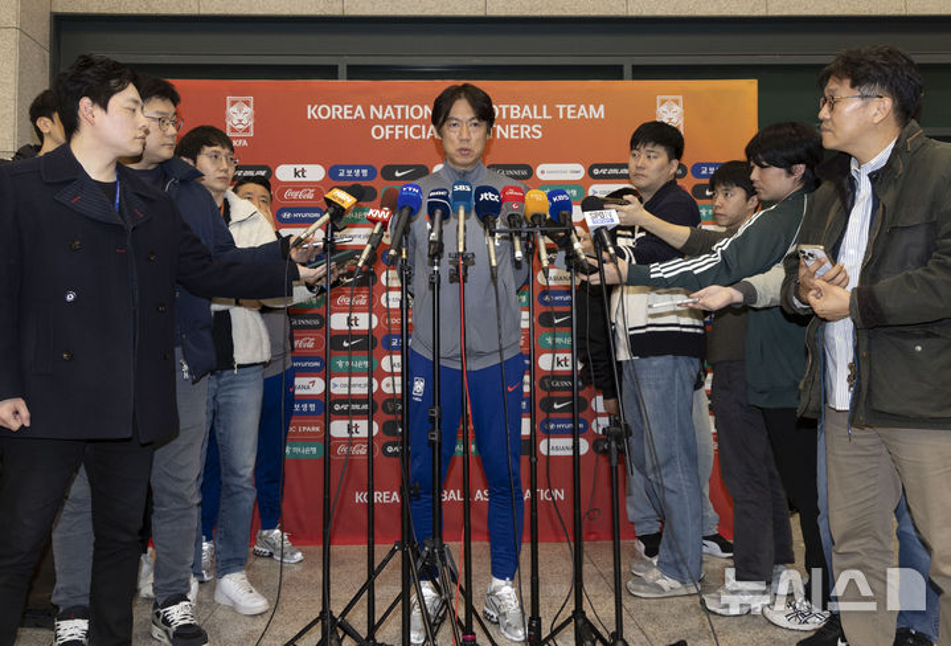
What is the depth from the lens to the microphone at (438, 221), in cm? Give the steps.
Edge pixels: (437, 188), (440, 259)
Actual size across the view ≈ 20.3 cm
Size in the image = √((440 - 437)² + (259 - 188)²) = 71 px
Focal length ≈ 730 px
Depth = focal length × actual size / size in the image = 730 × 20.3 / 71 = 208.7 cm
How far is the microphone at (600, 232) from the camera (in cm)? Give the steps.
Edge pixels: (592, 195), (615, 261)
Actual size across the view ≈ 18.9 cm
Size in the image = √((615 - 592)² + (261 - 195)²) = 70 px
Depth = focal length × actual size / size in the image = 730 × 18.9 / 70 = 197.1 cm
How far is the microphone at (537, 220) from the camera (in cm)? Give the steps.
Edge pixels: (542, 191), (542, 270)
Actual size across the view ≈ 22.8 cm
Size in the image = 270 - 191 = 79 px
Depth = focal length × actual size / size in the image = 730 × 22.8 / 79 = 210.7 cm
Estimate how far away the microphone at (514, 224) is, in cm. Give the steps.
Edge pixels: (509, 185), (518, 268)
Actual size across the view ≈ 25.9 cm
Size in the image = √((518 - 509)² + (268 - 185)²) = 83 px
Depth = focal length × actual size / size in the image = 730 × 25.9 / 83 = 227.8 cm
